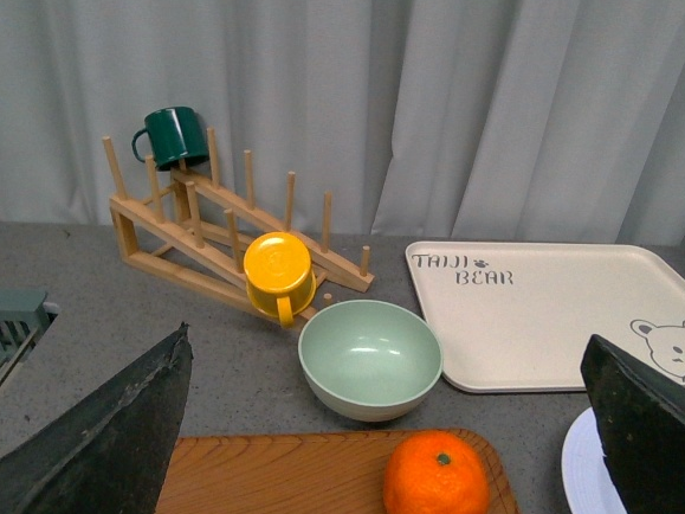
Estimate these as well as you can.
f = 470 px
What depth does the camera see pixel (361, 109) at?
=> 24.6in or so.
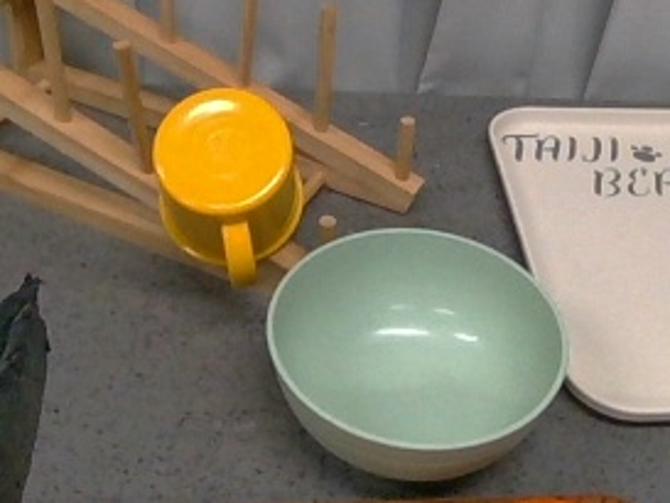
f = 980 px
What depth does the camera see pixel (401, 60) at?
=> 28.1in or so.
